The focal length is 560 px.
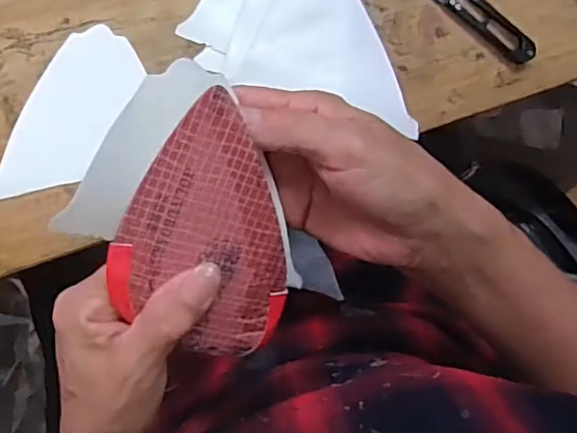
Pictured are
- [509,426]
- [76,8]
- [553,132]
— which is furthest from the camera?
[553,132]

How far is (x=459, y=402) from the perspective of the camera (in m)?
0.253

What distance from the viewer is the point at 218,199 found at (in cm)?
25.6

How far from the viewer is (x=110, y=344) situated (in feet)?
0.850

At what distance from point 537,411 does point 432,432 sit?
4.5 cm

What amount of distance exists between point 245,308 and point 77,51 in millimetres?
216

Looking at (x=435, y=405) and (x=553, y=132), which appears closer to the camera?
(x=435, y=405)

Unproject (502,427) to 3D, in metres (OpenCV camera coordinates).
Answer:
(0.084, 0.083, 0.241)

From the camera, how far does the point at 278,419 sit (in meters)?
0.273

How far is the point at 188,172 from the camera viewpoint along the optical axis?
249 mm

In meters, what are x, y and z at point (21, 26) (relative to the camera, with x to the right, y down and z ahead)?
(-0.183, -0.130, 0.353)

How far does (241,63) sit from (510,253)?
0.670 ft

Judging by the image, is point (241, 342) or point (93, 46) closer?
point (241, 342)

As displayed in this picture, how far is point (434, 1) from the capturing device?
39.6 centimetres

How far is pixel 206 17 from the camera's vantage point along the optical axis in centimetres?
37.0

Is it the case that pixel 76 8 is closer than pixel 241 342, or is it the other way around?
pixel 241 342

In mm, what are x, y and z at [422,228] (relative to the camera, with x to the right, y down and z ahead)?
(61, 4, 269)

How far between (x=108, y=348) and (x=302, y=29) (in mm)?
243

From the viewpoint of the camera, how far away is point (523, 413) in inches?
9.80

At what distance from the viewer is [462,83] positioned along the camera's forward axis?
400 mm

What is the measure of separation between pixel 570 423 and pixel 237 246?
6.10 inches

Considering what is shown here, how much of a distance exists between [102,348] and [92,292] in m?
0.026

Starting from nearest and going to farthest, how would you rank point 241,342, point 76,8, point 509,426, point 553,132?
point 509,426, point 241,342, point 76,8, point 553,132
